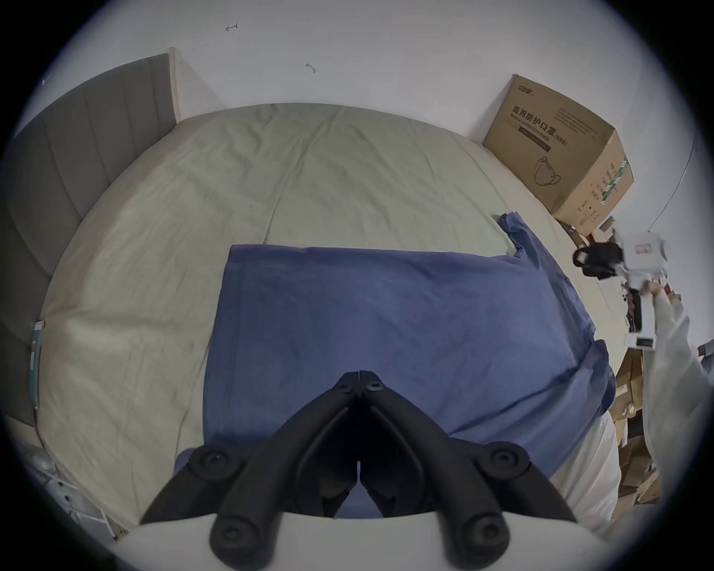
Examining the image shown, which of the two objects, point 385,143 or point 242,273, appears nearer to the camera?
point 242,273

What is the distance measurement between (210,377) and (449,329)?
226 millimetres

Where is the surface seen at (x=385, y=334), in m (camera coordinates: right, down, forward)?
(0.025, 0.043, 0.186)

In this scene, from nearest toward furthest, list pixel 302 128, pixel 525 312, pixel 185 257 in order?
pixel 185 257, pixel 525 312, pixel 302 128

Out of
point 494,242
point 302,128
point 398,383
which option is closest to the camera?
point 398,383

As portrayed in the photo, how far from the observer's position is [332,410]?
73mm

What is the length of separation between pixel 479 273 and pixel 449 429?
0.187 metres

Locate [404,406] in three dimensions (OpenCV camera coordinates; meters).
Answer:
(0.018, 0.046, 0.071)

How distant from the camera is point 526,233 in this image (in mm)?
322

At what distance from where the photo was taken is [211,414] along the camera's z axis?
0.401 feet

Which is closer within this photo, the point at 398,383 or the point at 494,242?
the point at 398,383

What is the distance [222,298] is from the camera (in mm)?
177

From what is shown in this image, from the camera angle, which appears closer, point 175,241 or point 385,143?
point 175,241

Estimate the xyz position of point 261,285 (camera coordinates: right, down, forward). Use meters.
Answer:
(-0.092, -0.001, 0.191)

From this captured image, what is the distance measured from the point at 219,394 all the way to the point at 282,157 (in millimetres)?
384

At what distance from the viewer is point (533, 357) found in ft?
0.670

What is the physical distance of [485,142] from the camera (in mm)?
834

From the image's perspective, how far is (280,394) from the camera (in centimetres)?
14.4

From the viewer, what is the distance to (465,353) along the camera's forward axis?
0.620 feet

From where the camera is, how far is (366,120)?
1.838 ft

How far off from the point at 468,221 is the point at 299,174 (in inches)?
11.76

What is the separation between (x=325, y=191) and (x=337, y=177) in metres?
0.051

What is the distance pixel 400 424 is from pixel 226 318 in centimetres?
17.2
